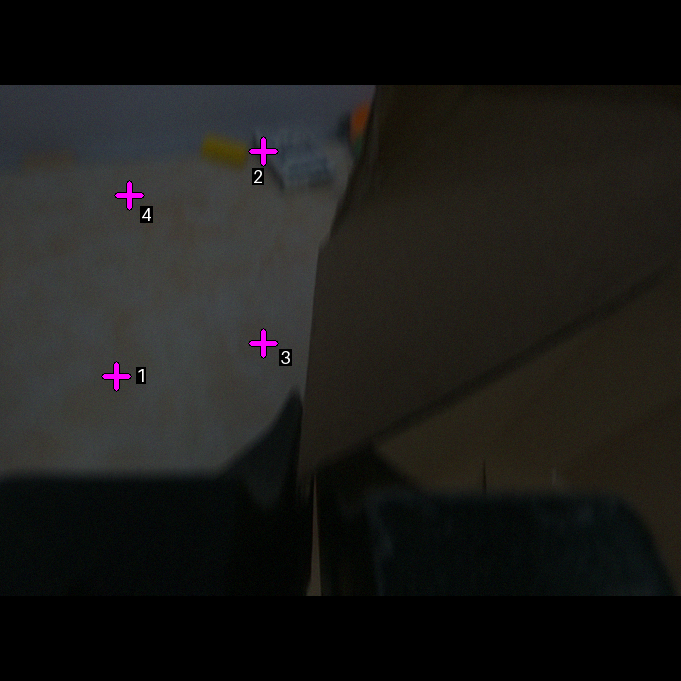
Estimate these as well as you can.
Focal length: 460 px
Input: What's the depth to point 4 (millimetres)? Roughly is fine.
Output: 460 millimetres
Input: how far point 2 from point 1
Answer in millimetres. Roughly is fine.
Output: 316 millimetres
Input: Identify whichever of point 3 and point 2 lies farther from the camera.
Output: Point 2
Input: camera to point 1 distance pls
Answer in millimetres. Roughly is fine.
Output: 349 millimetres
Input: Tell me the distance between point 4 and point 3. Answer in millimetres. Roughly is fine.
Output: 224 millimetres
